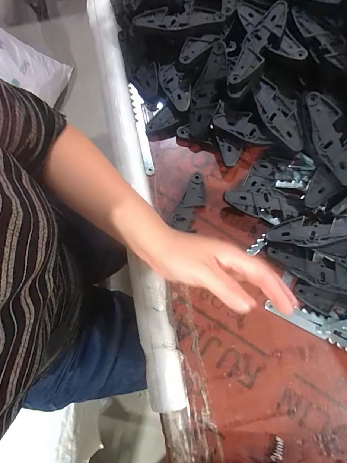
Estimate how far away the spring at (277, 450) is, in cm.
34.0
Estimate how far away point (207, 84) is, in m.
0.400
